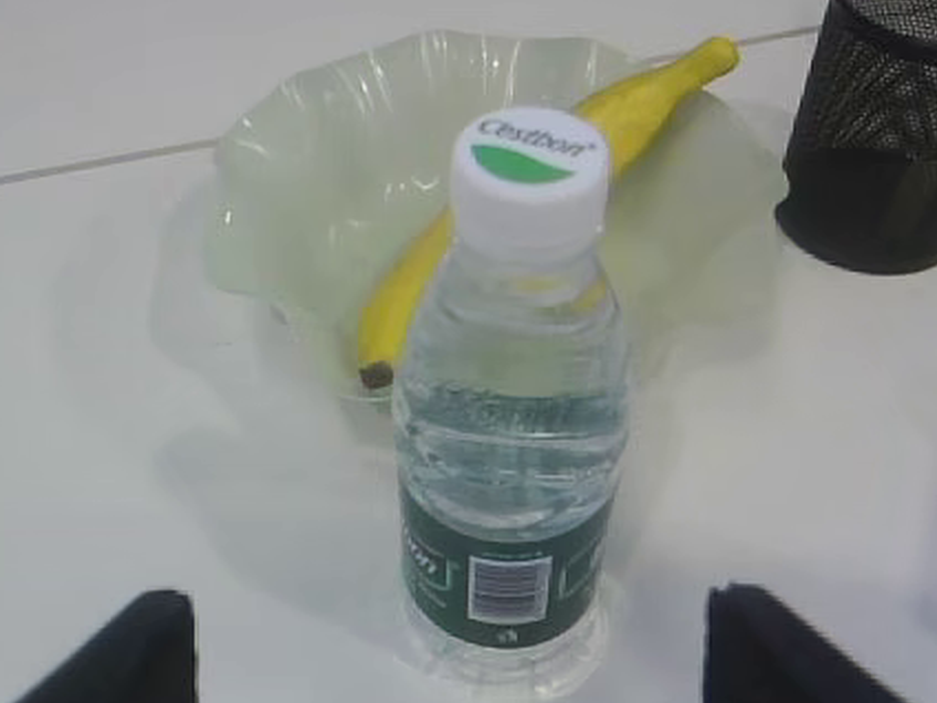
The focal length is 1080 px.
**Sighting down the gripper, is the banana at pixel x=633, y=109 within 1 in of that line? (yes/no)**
No

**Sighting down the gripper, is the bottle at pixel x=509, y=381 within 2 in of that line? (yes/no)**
Yes

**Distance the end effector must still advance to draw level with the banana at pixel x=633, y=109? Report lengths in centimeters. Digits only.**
33.9

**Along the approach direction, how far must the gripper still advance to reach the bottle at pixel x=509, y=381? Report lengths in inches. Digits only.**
4.8

